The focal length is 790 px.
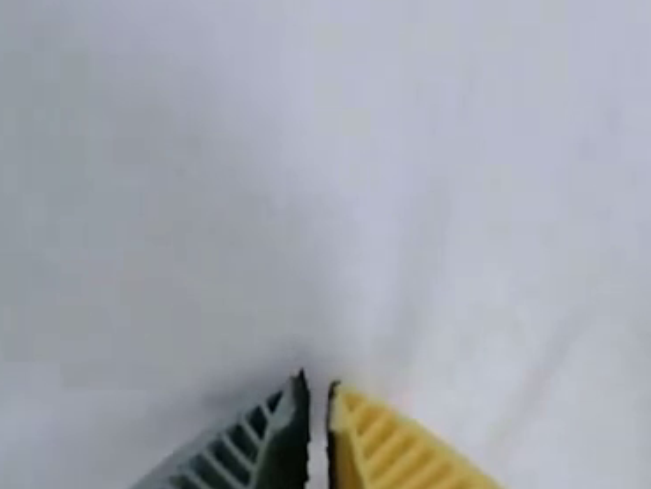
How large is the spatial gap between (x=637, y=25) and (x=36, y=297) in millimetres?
104

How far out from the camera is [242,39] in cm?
12.5

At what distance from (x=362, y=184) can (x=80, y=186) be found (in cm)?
4.4

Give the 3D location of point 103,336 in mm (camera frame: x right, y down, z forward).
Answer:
(-36, 15, 131)

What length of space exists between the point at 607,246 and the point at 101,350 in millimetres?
84

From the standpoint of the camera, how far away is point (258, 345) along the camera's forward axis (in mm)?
131

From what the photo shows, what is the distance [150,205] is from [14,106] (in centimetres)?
2.5

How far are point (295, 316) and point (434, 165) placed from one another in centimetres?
3.3

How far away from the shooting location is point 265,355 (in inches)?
5.18

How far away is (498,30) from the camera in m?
0.124

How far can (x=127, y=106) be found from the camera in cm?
12.6

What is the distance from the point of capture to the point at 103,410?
0.437 feet

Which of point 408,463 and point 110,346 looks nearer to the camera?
point 408,463

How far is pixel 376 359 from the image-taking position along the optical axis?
0.131 m

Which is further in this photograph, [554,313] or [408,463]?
[554,313]

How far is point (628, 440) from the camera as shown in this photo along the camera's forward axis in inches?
5.24

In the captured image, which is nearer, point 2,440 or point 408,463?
point 408,463

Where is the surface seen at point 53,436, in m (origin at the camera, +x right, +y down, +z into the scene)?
(-0.045, 0.032, 0.134)

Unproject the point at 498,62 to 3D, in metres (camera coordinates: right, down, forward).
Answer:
(0.027, -0.028, 0.124)

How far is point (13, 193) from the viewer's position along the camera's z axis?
128 mm

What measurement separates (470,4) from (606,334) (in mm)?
58
